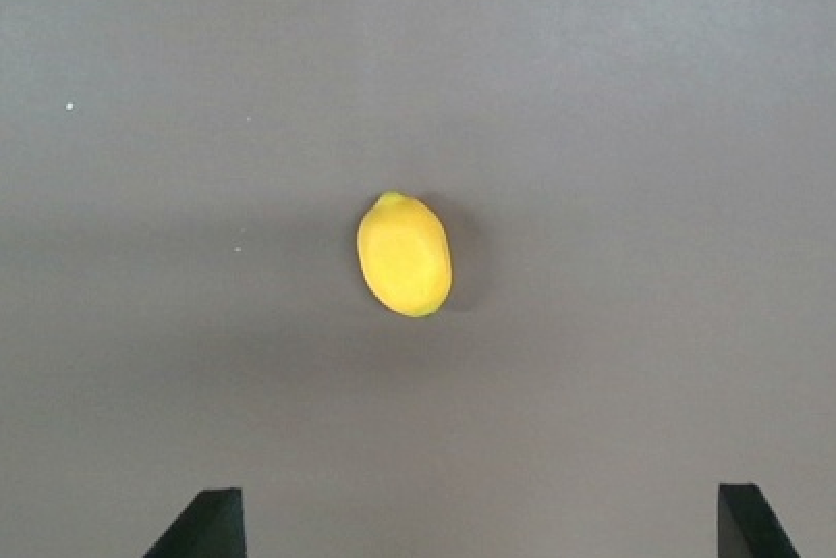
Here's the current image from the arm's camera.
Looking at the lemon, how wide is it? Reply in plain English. Approximately 6.3 centimeters.
